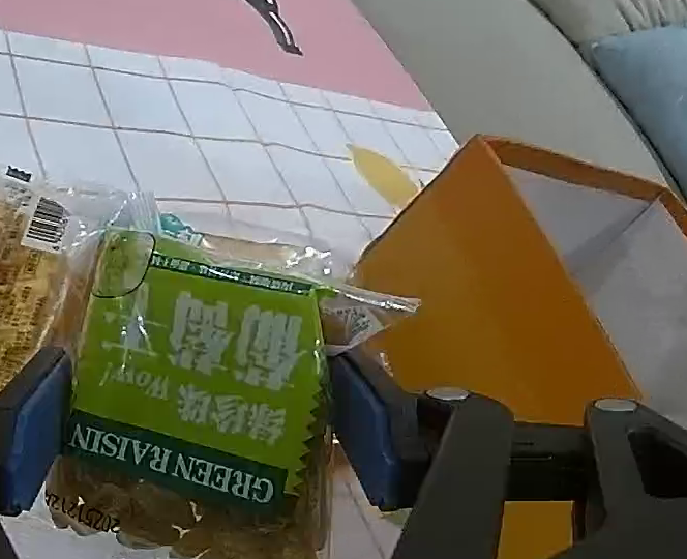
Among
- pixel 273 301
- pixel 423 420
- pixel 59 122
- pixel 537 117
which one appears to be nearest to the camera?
pixel 423 420

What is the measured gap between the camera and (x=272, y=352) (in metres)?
0.128

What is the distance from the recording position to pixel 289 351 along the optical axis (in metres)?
0.129

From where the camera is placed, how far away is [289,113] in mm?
466

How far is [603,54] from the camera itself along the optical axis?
0.918 meters

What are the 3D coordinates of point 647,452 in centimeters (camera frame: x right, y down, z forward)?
(3.9, 2.3, 9.2)

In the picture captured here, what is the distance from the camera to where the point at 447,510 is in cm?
7.9

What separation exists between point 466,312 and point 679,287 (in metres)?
0.199

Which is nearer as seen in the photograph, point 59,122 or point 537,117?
point 59,122

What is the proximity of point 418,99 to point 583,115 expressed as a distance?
0.949 ft

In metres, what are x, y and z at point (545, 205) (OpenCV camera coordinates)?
(0.107, -0.036, 0.398)

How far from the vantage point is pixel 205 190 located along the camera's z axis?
371 millimetres

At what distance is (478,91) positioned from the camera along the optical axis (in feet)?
2.234

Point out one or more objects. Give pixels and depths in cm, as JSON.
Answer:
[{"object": "open orange box", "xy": [491, 294], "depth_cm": 31.0}, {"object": "green raisin packet", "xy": [193, 400], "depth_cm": 12.5}]

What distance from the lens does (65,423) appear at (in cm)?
12.0

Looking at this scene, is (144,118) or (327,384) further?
(144,118)

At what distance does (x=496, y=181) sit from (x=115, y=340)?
215mm
